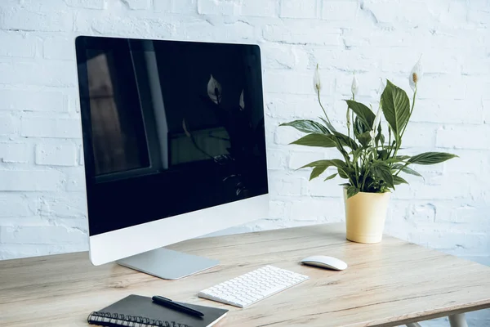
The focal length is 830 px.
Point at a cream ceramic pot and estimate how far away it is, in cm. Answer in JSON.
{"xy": [366, 216], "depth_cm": 206.4}
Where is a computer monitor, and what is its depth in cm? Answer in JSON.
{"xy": [168, 147], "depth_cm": 178.8}
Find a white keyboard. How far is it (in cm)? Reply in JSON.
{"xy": [252, 286], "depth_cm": 172.2}
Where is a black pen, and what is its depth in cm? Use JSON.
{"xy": [175, 306], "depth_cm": 157.9}
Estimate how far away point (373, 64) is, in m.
2.505
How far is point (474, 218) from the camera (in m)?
2.610
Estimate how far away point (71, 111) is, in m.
2.271
